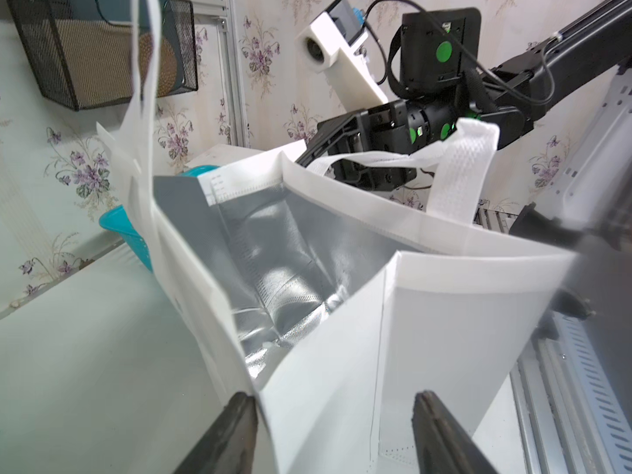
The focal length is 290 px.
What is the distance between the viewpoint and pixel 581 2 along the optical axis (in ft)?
1.77

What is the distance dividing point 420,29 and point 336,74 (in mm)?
87

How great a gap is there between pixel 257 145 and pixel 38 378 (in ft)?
2.39

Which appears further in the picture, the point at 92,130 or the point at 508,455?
the point at 92,130

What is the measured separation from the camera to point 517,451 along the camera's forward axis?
1.028 feet

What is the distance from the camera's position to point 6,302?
19.45 inches

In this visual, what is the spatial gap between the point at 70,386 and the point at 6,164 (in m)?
0.33

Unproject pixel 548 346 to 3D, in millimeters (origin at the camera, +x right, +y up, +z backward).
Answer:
(356, -157, -421)

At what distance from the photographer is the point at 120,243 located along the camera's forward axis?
0.64 meters

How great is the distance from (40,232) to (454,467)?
67.1 cm

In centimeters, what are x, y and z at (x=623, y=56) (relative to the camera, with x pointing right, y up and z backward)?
(32.0, 17.6, -28.2)

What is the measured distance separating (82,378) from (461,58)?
540mm

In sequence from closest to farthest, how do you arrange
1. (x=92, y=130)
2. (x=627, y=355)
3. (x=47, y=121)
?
(x=627, y=355), (x=47, y=121), (x=92, y=130)

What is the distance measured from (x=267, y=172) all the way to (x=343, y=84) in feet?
0.33

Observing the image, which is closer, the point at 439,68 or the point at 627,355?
the point at 439,68

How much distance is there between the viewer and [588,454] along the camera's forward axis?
309 mm

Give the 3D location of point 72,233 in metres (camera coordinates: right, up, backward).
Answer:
(-0.437, 0.006, -0.566)

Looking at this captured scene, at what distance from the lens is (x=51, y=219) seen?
533mm

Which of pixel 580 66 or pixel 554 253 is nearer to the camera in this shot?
pixel 554 253

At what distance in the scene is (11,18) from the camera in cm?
44.4

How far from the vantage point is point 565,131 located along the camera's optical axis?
0.64 meters

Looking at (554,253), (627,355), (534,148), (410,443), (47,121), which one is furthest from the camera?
(534,148)

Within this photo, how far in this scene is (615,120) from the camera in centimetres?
33.9
